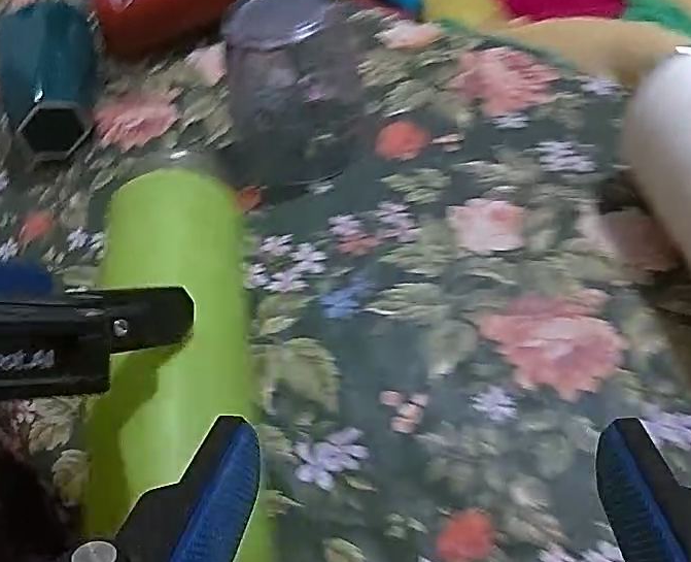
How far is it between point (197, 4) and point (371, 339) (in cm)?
26.0

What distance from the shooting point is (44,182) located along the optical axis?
1.151 ft

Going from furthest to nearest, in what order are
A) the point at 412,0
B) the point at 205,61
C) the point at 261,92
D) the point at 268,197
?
1. the point at 412,0
2. the point at 205,61
3. the point at 268,197
4. the point at 261,92

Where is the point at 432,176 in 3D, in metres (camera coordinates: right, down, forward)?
(0.043, -0.052, 0.316)

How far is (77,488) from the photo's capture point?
249mm

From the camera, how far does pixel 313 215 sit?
31.0 cm

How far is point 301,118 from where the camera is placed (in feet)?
0.962

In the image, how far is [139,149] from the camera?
355mm

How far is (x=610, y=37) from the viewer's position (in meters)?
0.485

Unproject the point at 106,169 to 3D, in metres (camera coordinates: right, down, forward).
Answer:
(-0.140, -0.063, 0.349)

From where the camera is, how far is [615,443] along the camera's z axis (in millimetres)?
103

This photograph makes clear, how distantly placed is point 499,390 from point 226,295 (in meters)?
0.114

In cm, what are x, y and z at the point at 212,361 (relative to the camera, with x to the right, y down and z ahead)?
(-4.4, 2.6, 20.8)

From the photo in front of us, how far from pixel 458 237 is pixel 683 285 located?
109 mm

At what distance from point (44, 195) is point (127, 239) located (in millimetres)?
150

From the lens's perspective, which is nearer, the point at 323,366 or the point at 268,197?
the point at 323,366

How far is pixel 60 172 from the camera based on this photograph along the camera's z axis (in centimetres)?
35.4

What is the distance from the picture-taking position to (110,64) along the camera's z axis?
0.409 meters

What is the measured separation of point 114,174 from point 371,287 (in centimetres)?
16.9

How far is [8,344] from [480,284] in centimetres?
20.1

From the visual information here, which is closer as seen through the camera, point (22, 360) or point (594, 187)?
point (22, 360)

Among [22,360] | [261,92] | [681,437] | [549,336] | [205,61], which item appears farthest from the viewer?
[205,61]
